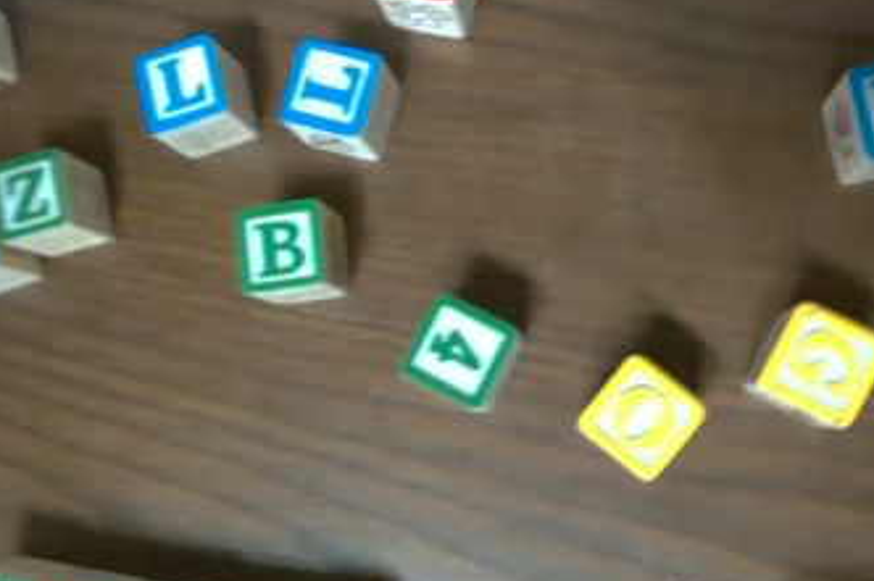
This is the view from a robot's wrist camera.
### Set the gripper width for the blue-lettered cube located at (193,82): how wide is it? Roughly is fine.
0.04 m

